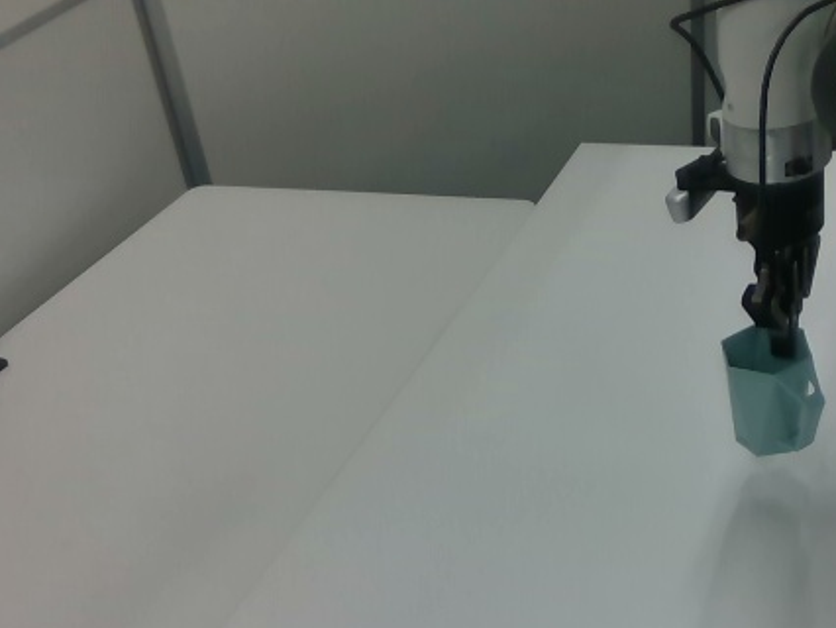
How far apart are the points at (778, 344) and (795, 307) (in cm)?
3.8
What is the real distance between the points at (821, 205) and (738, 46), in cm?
16.5
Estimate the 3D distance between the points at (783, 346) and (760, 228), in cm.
13.2
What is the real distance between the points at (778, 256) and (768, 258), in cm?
0.8
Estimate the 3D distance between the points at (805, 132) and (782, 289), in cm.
15.3
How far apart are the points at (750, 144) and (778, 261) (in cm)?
11.3
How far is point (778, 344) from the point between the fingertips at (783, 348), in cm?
1.8
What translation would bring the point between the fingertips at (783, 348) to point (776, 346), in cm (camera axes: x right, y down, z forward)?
-1.1, 0.0, -1.5
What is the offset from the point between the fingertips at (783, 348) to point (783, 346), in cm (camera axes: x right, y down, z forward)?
-0.5, 0.0, -2.0
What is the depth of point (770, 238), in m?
1.020
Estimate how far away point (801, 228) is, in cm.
101.3
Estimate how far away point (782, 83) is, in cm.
93.1
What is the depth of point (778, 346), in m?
1.110
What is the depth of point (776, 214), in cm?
100.4
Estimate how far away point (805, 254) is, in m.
1.064
